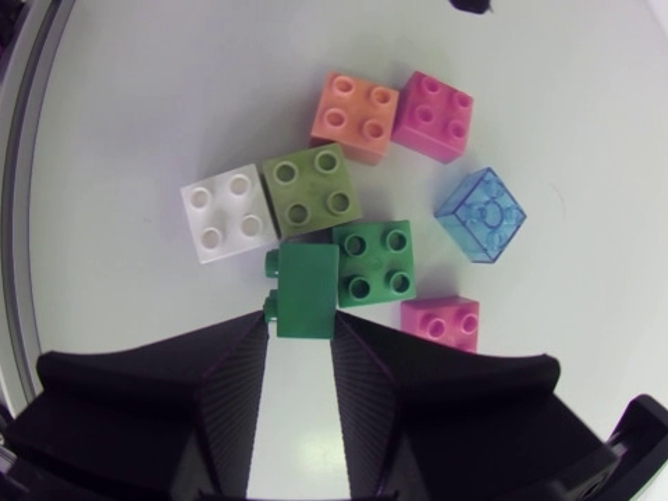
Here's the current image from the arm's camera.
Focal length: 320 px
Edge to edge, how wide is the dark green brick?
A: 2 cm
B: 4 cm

A

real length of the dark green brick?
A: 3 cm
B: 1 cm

A

